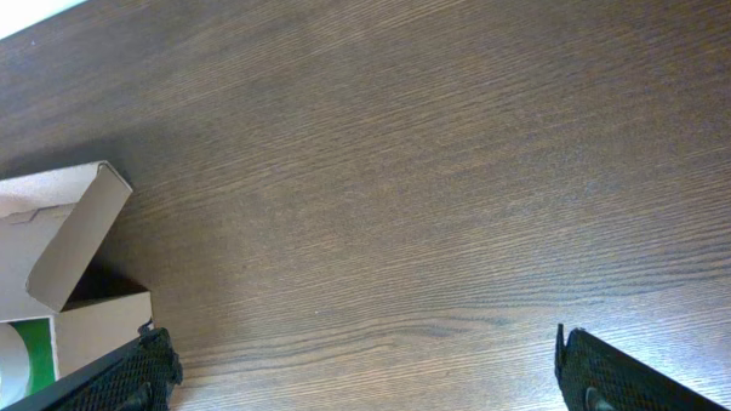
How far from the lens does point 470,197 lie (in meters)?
0.34

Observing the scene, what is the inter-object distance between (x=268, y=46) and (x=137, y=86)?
15.0 cm

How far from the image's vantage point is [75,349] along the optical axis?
31.5 centimetres

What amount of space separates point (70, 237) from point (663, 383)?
1.291ft

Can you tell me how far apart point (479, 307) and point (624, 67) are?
229 mm

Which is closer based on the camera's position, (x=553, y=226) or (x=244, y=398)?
(x=553, y=226)

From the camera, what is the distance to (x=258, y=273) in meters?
0.38

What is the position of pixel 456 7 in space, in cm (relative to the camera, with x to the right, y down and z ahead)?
(8.0, -17.3, 34.1)

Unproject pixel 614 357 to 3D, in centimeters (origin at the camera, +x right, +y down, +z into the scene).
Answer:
(4.9, 3.0, 7.6)

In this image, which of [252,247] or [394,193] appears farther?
[252,247]

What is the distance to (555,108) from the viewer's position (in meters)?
0.32

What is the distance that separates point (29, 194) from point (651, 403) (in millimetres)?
509

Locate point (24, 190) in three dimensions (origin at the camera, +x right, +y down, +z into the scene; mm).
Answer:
(-338, -14, 390)

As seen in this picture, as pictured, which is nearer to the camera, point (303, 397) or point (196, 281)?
point (303, 397)

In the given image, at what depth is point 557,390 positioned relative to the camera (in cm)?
31.9

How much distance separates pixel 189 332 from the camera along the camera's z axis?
1.279 feet

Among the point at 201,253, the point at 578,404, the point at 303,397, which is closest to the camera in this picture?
the point at 578,404

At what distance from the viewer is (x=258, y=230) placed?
1.235 ft

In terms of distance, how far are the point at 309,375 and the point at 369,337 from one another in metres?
0.07

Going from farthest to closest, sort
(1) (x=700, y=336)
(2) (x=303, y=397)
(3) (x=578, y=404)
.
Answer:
(2) (x=303, y=397), (1) (x=700, y=336), (3) (x=578, y=404)

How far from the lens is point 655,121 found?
1.009 feet

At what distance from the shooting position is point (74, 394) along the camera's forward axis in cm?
6.4

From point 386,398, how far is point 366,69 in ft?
0.97
